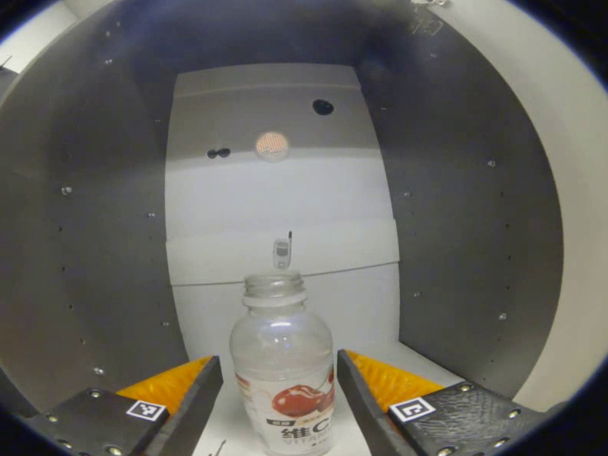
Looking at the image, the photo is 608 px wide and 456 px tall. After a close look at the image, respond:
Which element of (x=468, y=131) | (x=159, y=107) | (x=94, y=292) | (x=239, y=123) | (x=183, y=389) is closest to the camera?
(x=183, y=389)

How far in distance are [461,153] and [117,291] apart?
1.247 feet

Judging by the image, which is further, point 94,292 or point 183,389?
point 94,292

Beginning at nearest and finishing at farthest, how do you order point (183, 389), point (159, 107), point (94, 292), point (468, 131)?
point (183, 389)
point (94, 292)
point (468, 131)
point (159, 107)

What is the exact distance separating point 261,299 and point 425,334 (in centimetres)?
29.4

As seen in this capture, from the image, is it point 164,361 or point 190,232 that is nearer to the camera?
point 164,361

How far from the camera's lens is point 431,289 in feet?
0.954

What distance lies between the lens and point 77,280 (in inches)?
4.81

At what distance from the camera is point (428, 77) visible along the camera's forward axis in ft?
0.720

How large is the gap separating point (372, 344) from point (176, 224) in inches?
15.26

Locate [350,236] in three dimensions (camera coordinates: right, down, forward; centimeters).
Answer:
(7.2, 1.5, 37.3)

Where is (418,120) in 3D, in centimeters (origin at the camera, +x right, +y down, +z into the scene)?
(15.5, -15.9, 27.3)

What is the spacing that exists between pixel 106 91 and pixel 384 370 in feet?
1.135

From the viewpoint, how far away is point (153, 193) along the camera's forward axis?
0.287 meters

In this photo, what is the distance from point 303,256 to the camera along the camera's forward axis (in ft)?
1.178

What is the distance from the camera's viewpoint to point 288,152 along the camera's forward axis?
0.372 metres

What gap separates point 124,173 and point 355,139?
355 millimetres

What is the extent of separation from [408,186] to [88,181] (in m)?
0.382

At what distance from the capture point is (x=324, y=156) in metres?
0.380

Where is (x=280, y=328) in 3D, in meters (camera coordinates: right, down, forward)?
(-0.012, 0.062, 0.122)

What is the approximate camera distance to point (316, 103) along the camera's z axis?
390 millimetres

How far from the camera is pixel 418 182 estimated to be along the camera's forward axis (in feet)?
0.998

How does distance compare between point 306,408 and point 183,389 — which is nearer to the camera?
point 183,389
